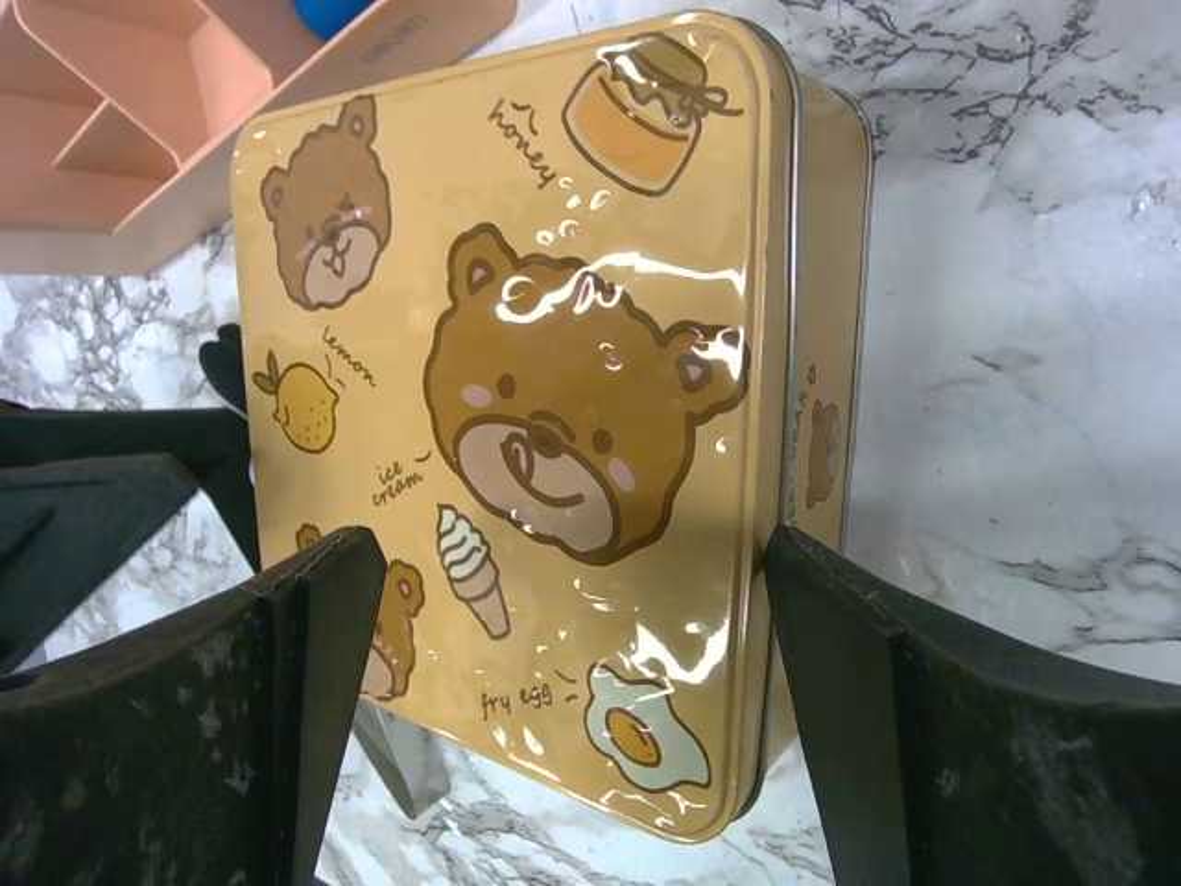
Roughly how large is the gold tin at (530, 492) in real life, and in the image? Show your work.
Actual span ~ 17.8 cm
Edges: (513, 767), (559, 43)
Span in the image = sqrt((559 - 513)**2 + (767 - 43)**2) = 725 px
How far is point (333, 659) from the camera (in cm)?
12.2
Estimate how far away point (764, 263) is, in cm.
13.5
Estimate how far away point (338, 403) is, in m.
0.21
